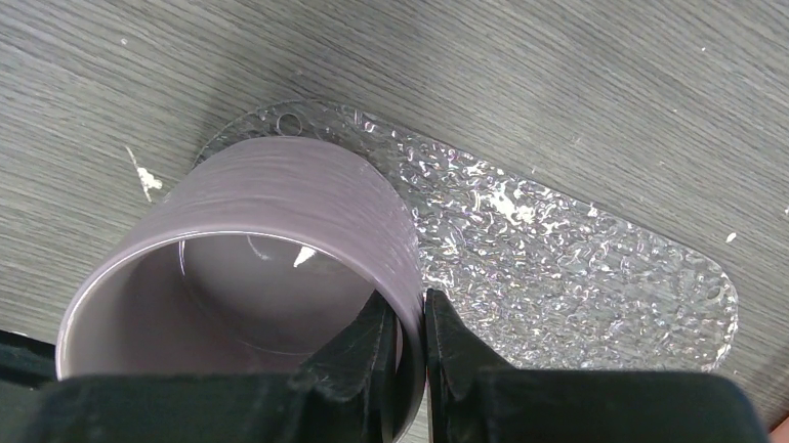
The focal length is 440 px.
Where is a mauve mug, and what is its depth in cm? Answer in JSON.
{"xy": [249, 266], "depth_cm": 17.8}
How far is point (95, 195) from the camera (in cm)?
18.5
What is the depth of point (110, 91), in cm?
17.0
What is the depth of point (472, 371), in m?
0.078
